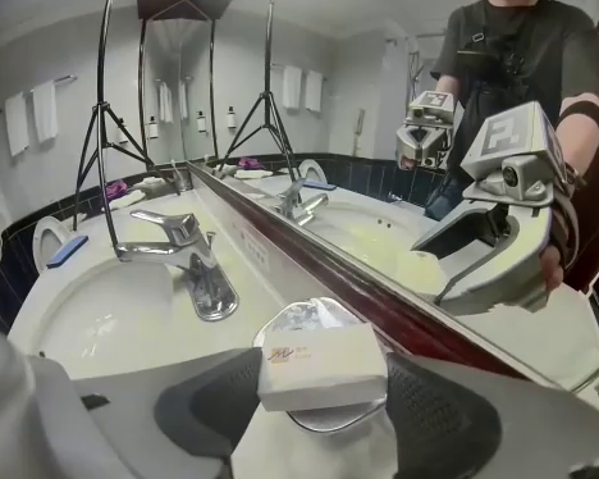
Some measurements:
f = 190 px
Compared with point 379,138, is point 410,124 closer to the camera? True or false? True
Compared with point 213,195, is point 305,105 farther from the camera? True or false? True
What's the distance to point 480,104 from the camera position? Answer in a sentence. The depth is 352 mm.
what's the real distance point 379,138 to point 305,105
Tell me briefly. Around 748 mm, point to point.
